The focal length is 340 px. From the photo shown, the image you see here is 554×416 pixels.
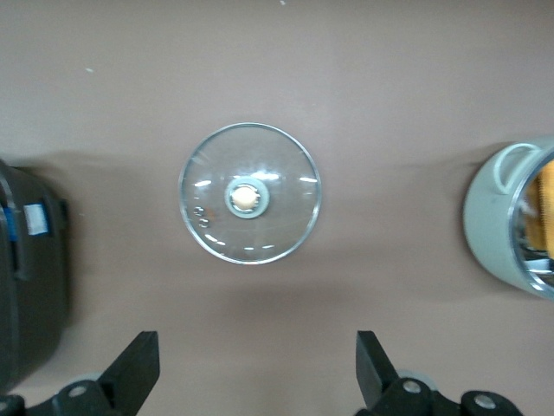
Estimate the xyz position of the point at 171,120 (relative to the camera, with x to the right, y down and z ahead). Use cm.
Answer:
(-18.2, -15.3, 56.5)

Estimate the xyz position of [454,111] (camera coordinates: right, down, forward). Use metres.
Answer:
(0.289, -0.166, 0.552)

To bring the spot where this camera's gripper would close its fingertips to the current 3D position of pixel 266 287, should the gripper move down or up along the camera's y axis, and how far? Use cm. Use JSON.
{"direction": "down", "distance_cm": 7.0}

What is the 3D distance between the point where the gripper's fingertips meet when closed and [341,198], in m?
0.431

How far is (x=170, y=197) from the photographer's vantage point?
22.77 inches

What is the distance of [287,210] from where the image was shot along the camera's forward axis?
0.574m

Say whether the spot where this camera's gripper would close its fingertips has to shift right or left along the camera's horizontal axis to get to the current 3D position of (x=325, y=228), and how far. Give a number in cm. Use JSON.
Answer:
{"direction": "right", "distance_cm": 9.0}

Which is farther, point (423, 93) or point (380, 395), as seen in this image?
point (423, 93)

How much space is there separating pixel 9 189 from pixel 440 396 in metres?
0.547

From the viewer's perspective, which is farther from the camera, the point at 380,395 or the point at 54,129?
the point at 54,129

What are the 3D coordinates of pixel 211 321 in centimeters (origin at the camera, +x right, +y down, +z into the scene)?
(-12.2, 19.5, 59.9)

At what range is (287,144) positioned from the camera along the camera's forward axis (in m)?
0.563

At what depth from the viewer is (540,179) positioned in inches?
20.30

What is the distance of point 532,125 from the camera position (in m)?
0.551

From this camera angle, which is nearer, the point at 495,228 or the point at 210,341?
the point at 495,228

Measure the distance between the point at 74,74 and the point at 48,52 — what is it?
54 millimetres

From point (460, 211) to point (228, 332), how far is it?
45.5cm

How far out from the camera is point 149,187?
1.895ft

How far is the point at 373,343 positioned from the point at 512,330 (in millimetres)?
607

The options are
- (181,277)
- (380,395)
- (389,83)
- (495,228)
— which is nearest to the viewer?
(380,395)

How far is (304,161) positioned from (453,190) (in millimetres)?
257

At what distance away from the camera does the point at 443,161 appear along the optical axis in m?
0.561

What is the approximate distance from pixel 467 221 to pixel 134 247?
565 mm

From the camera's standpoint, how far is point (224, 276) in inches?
23.22

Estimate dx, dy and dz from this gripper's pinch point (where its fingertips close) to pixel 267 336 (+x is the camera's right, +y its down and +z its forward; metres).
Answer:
(-0.012, 0.161, 0.435)

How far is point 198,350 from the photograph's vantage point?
605 mm

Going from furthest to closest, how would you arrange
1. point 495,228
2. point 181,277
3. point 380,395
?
point 181,277 → point 495,228 → point 380,395
